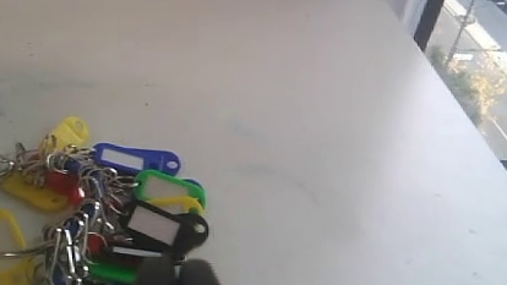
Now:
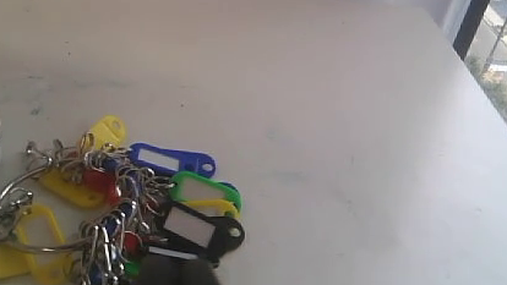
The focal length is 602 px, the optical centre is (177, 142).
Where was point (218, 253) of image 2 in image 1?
[183, 250]
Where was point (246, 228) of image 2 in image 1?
[211, 223]
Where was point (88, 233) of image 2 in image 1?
[51, 235]
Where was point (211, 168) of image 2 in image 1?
[175, 165]
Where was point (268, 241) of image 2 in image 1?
[233, 237]
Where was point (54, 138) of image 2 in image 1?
[16, 142]
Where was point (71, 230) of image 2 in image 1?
[33, 234]
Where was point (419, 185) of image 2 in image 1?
[381, 175]
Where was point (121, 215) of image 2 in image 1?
[84, 217]
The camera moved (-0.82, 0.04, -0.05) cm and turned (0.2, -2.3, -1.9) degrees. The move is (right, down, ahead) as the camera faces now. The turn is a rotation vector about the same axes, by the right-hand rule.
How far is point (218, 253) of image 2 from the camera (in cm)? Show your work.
Same point in image 1: (183, 250)
Lens distortion: small
Without the rotation = (183, 250) rotated by (-0.2, 2.3, 1.9) degrees = (204, 253)
Parallax in x = 204 - 218 = -14 px
Pixels from centre = 204 - 177 = 27 px
Depth = (focal length * move right - pixels from centre * move ahead) / parallax = (602 * (-0.82) - 27 * (-0.05)) / (-14) = (-493.64 - (-1.35)) / (-14) = -492.29 / (-14) = 35.2 cm
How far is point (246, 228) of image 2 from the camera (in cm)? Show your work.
Same point in image 1: (211, 223)
Lens distortion: small
Without the rotation = (211, 223) rotated by (-0.2, 2.3, 1.9) degrees = (233, 227)
Parallax in x = 233 - 246 = -13 px
Pixels from centre = 233 - 177 = 56 px
Depth = (focal length * move right - pixels from centre * move ahead) / parallax = (602 * (-0.82) - 56 * (-0.05)) / (-13) = (-493.64 - (-2.8)) / (-13) = -490.84 / (-13) = 37.8 cm
